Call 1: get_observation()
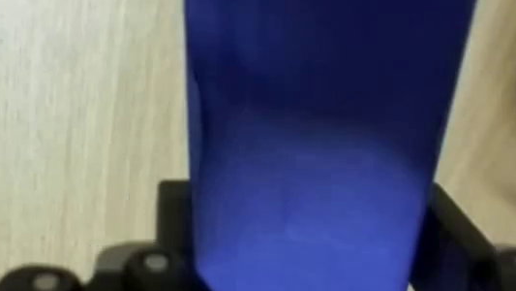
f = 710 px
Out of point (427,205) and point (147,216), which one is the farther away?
point (147,216)
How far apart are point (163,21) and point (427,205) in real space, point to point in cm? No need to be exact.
22
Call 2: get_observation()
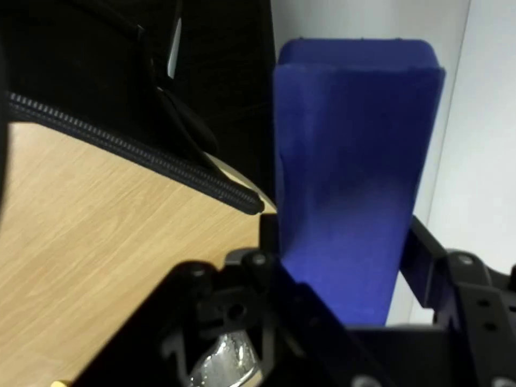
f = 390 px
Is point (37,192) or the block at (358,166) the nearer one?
block at (358,166)
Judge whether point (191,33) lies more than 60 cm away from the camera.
yes
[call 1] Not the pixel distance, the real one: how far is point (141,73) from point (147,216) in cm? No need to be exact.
9
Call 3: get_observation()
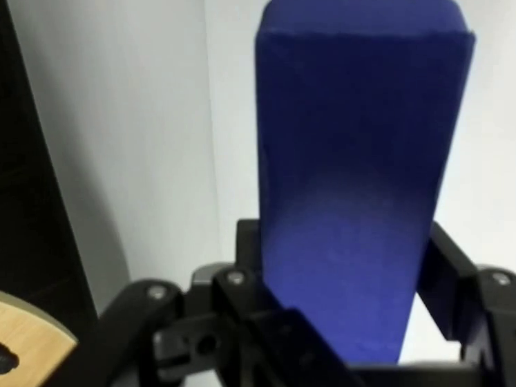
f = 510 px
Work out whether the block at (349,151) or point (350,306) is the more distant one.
point (350,306)
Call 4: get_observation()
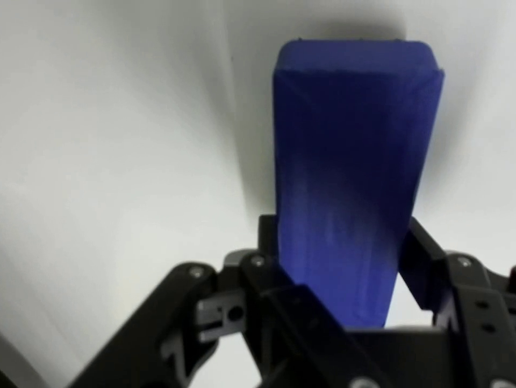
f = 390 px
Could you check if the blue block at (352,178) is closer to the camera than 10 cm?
no
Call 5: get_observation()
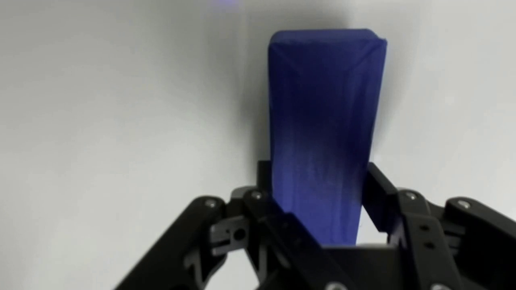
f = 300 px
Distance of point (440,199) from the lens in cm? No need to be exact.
19
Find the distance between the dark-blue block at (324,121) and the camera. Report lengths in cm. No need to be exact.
14
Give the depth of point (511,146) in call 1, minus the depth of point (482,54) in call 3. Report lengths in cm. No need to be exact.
18
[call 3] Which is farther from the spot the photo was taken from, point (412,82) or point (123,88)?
point (123,88)
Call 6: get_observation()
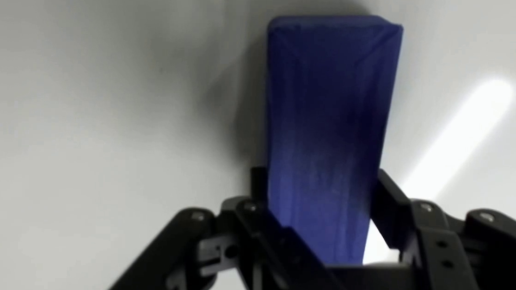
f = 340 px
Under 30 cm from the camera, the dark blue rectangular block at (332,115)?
yes
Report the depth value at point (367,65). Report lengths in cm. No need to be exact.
13
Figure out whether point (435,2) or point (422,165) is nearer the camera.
point (435,2)
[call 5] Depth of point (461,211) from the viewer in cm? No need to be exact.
11
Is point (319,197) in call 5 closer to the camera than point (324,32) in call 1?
no
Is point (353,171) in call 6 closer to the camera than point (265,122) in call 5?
yes
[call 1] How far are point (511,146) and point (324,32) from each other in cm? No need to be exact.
36
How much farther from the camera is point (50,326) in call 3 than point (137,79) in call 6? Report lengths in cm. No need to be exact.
54
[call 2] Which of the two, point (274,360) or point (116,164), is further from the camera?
point (116,164)
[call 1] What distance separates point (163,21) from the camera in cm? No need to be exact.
35
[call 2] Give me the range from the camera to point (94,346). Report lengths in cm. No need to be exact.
74
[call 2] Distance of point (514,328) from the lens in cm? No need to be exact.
9
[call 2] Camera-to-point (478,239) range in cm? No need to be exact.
51
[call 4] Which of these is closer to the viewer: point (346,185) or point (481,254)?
point (346,185)
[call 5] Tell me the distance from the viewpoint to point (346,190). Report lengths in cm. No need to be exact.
16
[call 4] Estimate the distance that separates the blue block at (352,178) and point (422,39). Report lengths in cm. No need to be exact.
5
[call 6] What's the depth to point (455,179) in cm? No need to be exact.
20
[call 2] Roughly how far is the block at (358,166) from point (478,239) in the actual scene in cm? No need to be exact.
46
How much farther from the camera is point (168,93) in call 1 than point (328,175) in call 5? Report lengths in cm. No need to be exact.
22
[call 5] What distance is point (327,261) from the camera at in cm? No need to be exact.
8
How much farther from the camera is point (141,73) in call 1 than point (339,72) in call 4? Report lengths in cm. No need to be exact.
24
